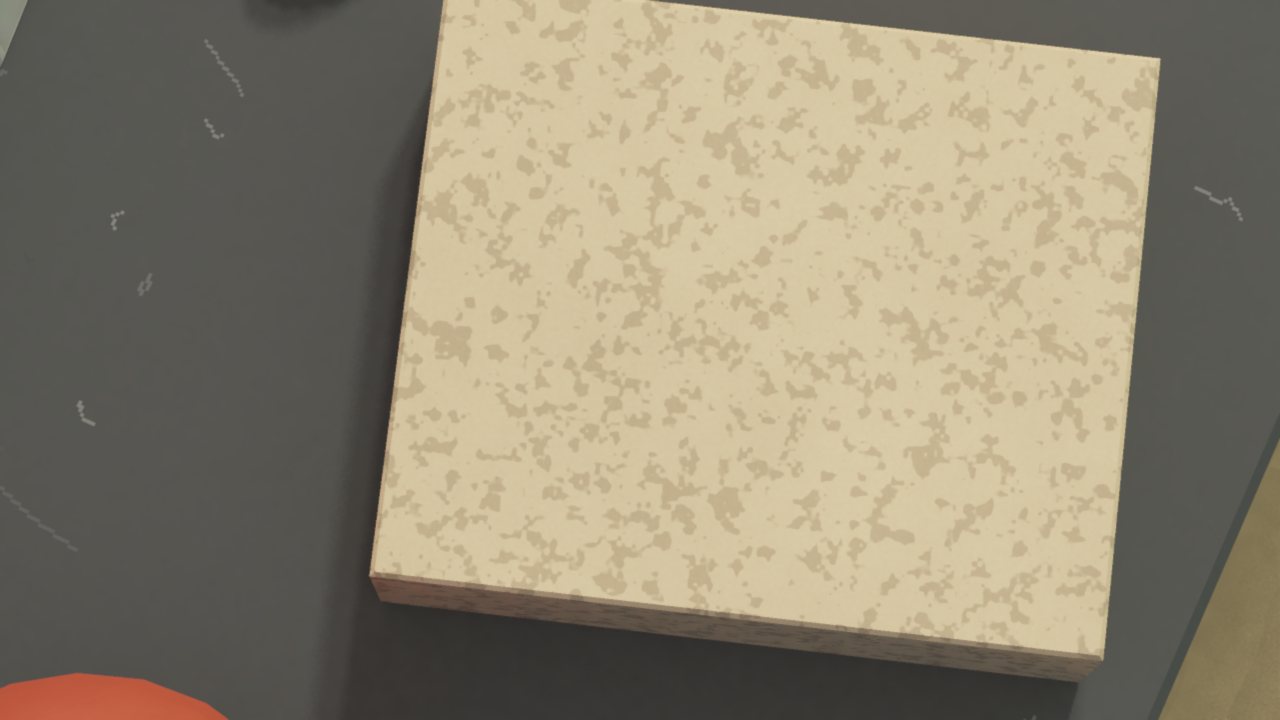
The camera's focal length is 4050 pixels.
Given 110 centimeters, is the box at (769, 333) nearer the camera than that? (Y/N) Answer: Y.
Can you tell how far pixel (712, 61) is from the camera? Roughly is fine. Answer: 69 centimeters.
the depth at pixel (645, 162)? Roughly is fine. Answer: 69 centimeters.
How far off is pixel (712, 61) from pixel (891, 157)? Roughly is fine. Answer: 3 centimeters.
